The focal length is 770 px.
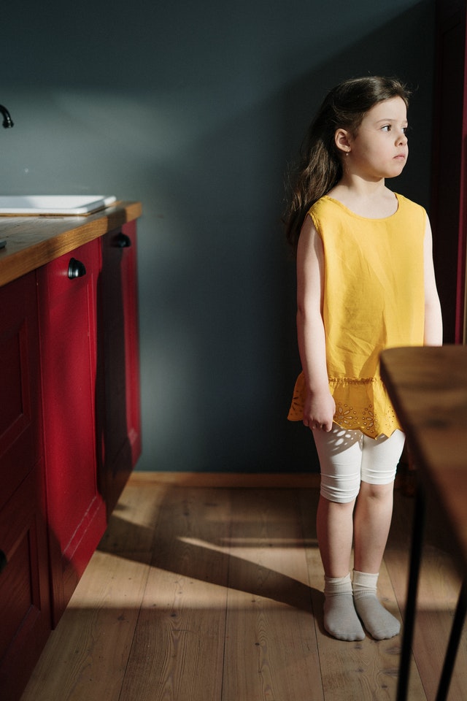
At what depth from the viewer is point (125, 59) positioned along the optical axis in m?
2.12

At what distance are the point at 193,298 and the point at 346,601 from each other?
0.99 m

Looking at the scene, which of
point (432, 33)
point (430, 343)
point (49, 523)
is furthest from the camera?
point (432, 33)

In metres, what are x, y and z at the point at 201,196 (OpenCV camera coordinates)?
(-0.09, -0.44, 2.20)

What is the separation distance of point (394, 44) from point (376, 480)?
119cm

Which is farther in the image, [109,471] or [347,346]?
[109,471]

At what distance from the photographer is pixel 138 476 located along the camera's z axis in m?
2.36

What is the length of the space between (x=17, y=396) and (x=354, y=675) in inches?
32.6

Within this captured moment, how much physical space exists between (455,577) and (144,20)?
5.41 ft

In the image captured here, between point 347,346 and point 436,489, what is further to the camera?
point 347,346

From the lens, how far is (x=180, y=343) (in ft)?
7.49

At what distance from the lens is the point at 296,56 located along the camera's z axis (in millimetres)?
2098

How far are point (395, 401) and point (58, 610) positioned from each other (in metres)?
1.01

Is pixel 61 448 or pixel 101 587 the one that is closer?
pixel 61 448

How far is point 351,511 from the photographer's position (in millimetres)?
1674

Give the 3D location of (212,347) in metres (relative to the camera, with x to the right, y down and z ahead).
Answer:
(-0.06, -0.01, 2.28)

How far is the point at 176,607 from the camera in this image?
170 centimetres

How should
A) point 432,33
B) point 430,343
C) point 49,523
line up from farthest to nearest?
point 432,33 > point 430,343 > point 49,523

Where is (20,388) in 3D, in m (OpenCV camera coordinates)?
(-0.34, 0.06, 1.23)

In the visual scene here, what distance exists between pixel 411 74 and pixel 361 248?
31.6 inches

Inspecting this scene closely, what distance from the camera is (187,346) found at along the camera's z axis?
2283 millimetres

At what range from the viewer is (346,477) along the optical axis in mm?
1620

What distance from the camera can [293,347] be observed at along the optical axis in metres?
2.25
